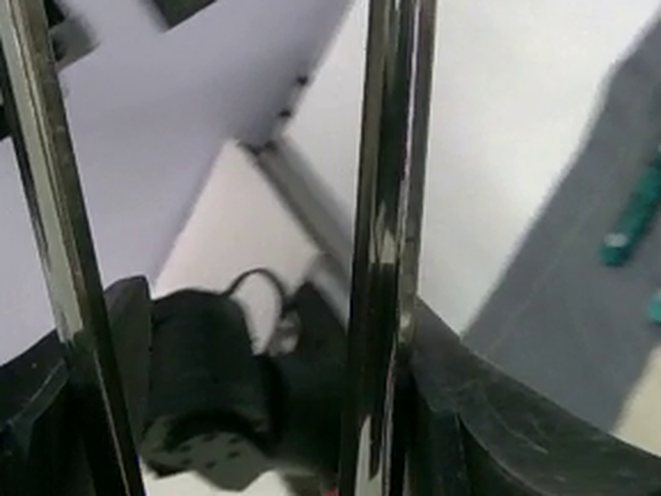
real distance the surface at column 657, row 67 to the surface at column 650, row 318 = 4.3 inches
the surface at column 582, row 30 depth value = 17.5 inches
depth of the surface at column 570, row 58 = 17.5 inches
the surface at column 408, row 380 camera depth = 3.9 inches
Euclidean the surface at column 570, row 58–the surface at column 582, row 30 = 0.6 inches
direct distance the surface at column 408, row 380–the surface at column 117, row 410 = 1.4 inches
